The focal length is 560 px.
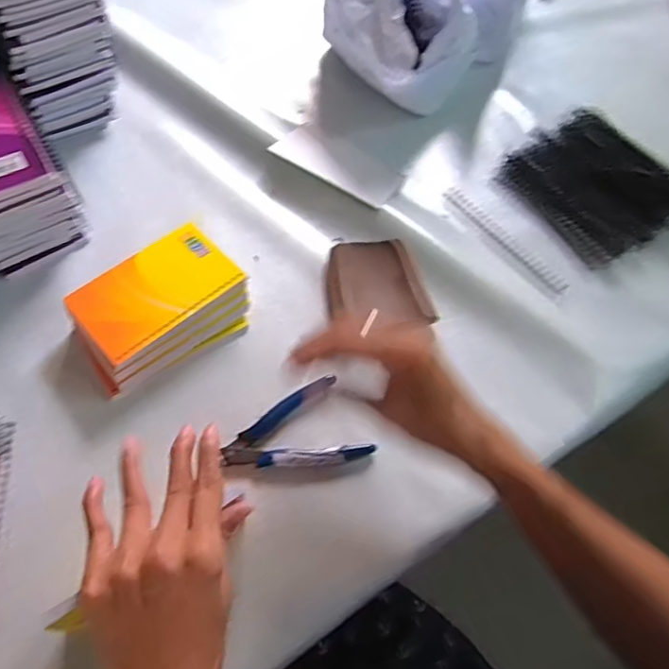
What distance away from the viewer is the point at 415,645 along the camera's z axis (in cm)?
51.3

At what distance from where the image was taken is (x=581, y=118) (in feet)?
2.066

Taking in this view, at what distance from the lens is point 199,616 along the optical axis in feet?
0.942

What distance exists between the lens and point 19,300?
1.575ft

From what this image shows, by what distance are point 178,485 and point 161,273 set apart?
0.191 m

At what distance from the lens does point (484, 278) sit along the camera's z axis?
21.36 inches

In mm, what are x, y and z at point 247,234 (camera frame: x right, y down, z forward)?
(-88, -99, 541)

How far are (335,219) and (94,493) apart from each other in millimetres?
339

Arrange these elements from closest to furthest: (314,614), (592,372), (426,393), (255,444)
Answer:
(426,393) < (314,614) < (255,444) < (592,372)

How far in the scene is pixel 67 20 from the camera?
0.465 meters

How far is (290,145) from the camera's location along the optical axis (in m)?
0.582

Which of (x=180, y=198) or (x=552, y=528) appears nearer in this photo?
(x=552, y=528)

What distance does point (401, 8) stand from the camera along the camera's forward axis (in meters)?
0.540

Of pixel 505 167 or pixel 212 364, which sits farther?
pixel 505 167

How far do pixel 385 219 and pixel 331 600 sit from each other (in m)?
0.340

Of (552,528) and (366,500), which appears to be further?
(366,500)

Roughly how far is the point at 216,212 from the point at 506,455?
0.352 meters

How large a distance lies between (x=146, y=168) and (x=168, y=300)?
0.663 feet

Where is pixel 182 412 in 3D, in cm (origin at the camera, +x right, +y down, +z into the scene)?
(-12.3, 6.2, 44.1)

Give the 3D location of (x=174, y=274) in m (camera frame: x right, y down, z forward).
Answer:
(-0.136, -0.051, 0.457)

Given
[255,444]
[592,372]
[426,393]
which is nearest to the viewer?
[426,393]

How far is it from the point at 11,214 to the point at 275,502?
0.312 m

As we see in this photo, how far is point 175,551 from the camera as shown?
29.2 centimetres
